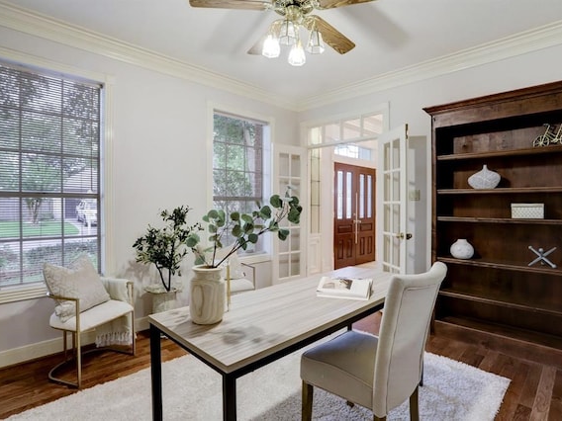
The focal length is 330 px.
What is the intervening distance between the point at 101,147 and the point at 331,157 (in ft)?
12.4

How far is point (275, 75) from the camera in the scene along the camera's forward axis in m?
3.68

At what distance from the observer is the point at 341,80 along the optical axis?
12.4 feet

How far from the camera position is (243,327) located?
1.40 metres

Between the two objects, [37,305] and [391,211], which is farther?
[391,211]

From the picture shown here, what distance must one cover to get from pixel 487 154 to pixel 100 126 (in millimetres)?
3425

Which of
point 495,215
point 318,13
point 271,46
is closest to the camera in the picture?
point 271,46

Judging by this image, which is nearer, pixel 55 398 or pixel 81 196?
pixel 55 398

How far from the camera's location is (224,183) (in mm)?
3993

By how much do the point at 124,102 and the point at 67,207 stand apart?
42.1 inches

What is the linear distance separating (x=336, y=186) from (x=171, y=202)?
3.38m

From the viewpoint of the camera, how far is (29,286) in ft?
8.79

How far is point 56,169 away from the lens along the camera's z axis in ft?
9.31

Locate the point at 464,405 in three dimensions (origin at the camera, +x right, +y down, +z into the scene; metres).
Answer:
(1.12, 1.19, 1.96)

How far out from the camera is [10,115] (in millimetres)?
2610

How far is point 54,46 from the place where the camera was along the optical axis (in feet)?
8.95

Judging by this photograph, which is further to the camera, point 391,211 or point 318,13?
point 391,211

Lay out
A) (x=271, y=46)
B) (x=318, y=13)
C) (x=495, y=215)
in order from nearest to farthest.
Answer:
(x=271, y=46)
(x=318, y=13)
(x=495, y=215)

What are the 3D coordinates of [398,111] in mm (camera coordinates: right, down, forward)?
(1306, -1106, 3603)

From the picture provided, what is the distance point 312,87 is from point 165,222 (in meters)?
2.35

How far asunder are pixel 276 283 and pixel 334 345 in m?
2.63

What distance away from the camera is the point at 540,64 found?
2724 millimetres

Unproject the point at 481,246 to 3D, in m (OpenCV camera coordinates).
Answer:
(1.89, 0.34, 3.03)
